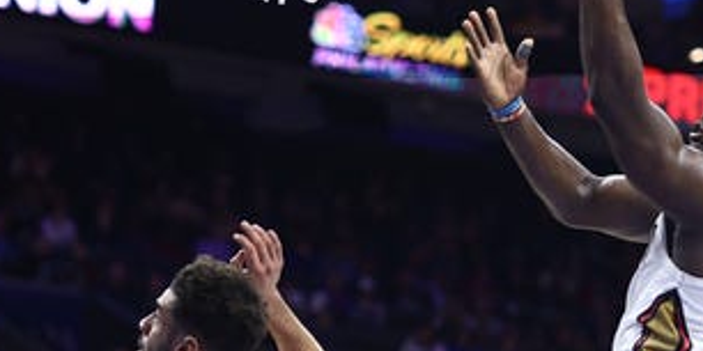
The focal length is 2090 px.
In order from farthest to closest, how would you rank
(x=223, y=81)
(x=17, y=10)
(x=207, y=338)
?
(x=223, y=81) > (x=17, y=10) > (x=207, y=338)

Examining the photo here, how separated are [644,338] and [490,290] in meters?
15.5

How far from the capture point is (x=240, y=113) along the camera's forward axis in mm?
21464

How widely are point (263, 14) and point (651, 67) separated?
3.95 m

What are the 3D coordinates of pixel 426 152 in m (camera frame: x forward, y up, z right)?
(22.92, 0.25, 0.82)

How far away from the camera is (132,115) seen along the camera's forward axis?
67.1 feet

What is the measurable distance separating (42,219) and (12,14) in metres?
1.97

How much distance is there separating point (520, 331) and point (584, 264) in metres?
3.27

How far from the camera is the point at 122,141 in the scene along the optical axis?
66.3 feet

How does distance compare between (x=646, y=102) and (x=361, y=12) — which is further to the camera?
(x=361, y=12)

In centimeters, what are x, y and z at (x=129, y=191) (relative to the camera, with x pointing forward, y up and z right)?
(1907, -14, -200)

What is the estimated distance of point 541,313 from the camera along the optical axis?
19.5 metres

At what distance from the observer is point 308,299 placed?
17220mm

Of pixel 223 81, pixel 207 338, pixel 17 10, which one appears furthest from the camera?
pixel 223 81

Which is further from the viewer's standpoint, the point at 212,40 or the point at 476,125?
the point at 476,125

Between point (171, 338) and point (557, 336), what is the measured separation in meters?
15.3

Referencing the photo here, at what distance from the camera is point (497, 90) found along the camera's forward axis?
4.53 m

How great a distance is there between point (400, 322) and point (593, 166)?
5407 mm

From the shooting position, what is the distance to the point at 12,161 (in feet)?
60.0

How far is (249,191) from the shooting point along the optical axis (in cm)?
2056

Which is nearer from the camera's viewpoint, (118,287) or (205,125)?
(118,287)

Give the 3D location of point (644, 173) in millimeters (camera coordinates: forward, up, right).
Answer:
(3941, 4, 554)

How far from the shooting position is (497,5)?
20.7 metres
